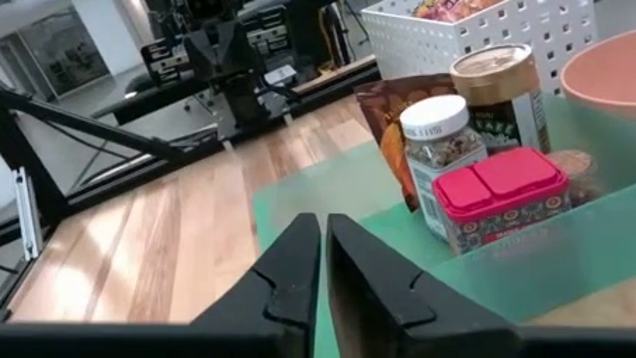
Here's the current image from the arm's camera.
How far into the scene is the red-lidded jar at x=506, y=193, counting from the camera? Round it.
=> 10 inches.
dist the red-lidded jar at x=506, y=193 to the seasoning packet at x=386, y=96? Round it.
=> 5 inches.
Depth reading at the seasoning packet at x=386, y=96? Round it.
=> 14 inches.
